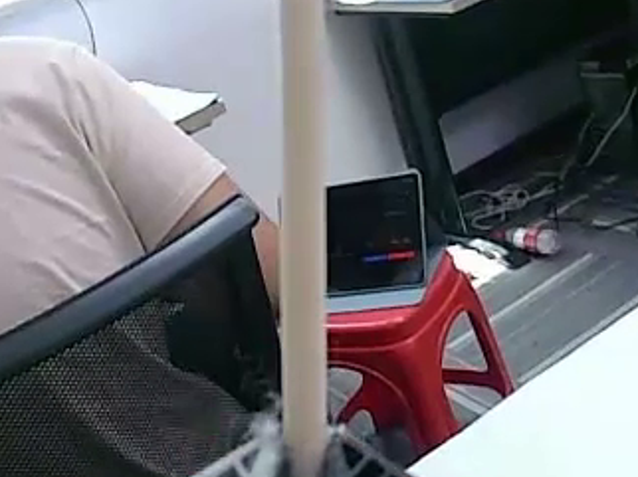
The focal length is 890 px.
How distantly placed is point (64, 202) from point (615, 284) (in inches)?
64.23

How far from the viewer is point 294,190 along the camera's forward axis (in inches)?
4.82

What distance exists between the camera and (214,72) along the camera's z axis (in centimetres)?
251.8

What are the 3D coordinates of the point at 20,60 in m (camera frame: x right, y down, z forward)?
(-0.258, -0.154, 0.798)

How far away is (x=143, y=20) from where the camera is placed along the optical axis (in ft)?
7.916

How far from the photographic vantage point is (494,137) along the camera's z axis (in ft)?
9.054

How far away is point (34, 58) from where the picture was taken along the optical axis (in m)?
0.803

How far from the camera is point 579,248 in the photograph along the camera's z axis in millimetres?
2312

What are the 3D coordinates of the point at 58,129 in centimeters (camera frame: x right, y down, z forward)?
(-22.3, -9.3, 78.2)

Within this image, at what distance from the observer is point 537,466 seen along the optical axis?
0.579 m

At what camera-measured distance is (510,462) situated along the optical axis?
0.590 metres

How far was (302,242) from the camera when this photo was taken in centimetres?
12.4

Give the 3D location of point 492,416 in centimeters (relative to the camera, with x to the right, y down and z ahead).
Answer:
(12.5, 12.9, 63.8)
